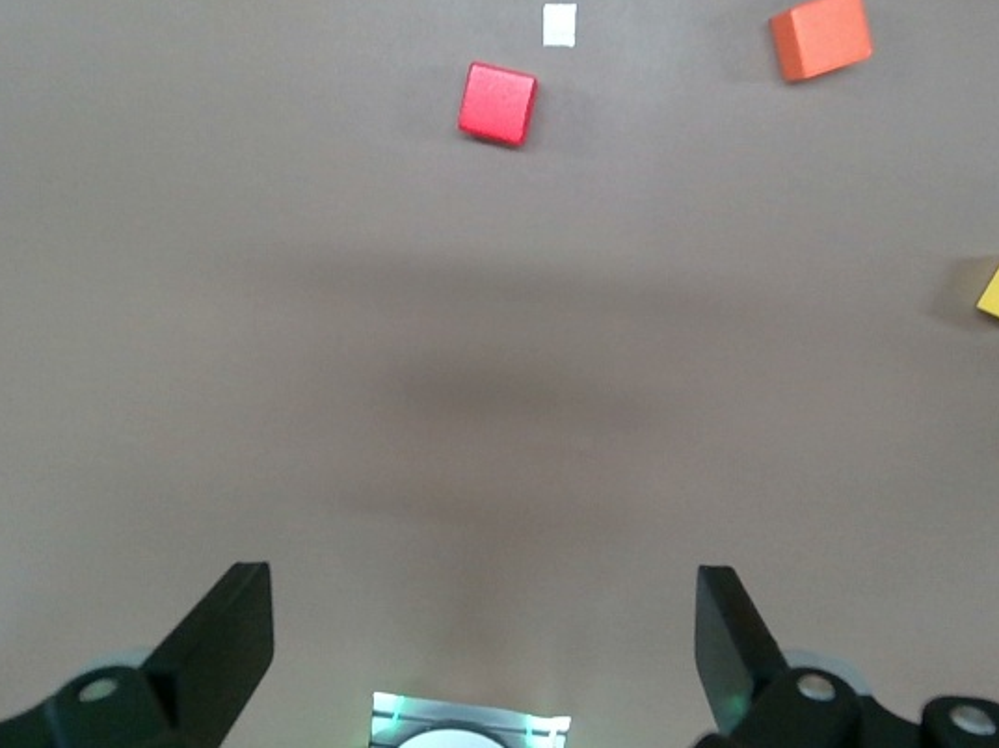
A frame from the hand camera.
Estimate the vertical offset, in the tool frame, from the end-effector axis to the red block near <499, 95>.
About 0.188 meters up.
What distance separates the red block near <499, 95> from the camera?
That's 0.536 meters.
